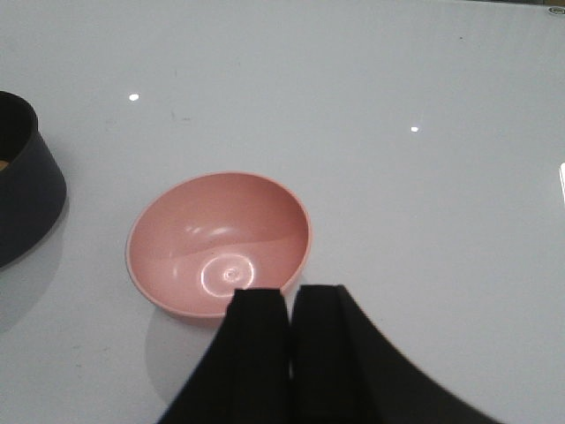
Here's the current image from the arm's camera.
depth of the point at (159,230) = 34.4 cm
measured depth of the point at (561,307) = 33.4 cm
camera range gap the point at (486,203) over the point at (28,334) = 7.3 cm
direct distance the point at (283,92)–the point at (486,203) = 27.6 cm
